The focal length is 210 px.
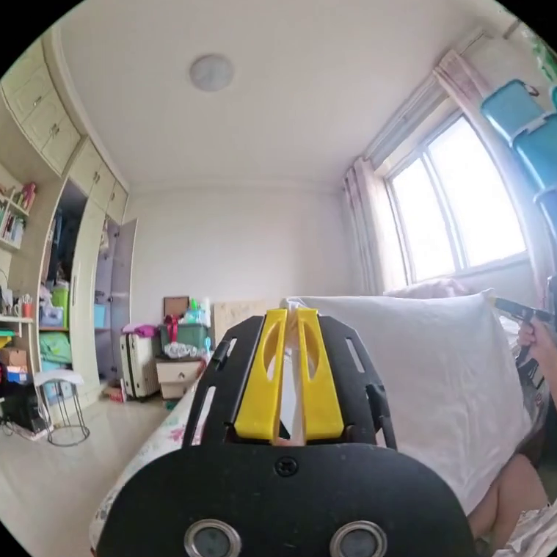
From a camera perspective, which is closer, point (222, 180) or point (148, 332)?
point (148, 332)

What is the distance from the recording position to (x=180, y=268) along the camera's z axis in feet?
9.492

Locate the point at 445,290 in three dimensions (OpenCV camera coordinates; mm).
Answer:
(1286, 58, 1269)

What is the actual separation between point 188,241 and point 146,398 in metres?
2.292

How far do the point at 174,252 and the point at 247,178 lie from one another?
5.638 feet

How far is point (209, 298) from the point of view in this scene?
2871 millimetres

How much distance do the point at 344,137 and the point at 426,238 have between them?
6.027ft

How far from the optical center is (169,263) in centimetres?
287.5

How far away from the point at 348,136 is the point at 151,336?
3.826m

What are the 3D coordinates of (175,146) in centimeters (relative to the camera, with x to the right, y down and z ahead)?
(-148.4, -191.6, 245.0)

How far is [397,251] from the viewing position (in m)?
2.597

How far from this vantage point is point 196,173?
10.045 ft

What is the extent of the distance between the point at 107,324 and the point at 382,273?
3926 mm

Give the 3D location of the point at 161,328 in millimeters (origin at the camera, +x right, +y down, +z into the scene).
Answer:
(-1471, 583, 2310)

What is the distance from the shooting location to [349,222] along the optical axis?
131.00 inches

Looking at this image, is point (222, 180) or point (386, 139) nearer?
point (386, 139)

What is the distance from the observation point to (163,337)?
2276 millimetres

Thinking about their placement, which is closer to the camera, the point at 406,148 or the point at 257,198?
the point at 406,148

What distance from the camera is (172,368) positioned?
6.342 ft

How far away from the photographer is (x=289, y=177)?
3.402m

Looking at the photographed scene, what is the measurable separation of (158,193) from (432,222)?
4.174m
